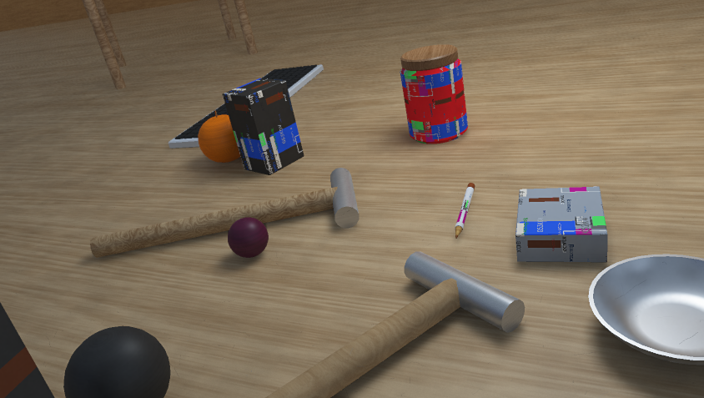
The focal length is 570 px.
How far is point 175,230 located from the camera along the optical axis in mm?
660

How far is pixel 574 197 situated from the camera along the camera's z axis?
53.7cm

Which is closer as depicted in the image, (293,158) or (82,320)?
(82,320)

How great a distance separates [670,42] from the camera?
100.6cm

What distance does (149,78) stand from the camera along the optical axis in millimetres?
1631

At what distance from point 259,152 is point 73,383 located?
453 millimetres

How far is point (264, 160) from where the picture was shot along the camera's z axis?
79.7cm

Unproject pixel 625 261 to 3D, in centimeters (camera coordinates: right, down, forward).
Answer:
(21.2, 4.9, 44.3)

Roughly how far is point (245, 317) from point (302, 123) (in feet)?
1.732

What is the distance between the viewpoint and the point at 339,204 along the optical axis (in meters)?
0.625

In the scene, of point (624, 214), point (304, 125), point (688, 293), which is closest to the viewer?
point (688, 293)

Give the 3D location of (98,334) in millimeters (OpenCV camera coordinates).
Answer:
(-181, 97, 409)

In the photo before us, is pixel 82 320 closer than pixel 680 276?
No

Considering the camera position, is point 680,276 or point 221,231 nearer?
point 680,276

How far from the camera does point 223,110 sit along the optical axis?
1099 mm

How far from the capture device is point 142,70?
1.764m

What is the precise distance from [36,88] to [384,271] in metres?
1.716

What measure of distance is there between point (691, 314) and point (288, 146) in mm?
552

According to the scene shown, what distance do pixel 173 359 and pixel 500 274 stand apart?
29.0 cm

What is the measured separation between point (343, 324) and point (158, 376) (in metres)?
0.151

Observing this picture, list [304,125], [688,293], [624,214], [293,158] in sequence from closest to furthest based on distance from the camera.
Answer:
1. [688,293]
2. [624,214]
3. [293,158]
4. [304,125]

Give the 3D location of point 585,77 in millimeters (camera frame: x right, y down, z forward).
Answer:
(379, -198, 924)

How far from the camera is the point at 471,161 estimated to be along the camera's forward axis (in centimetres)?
72.0
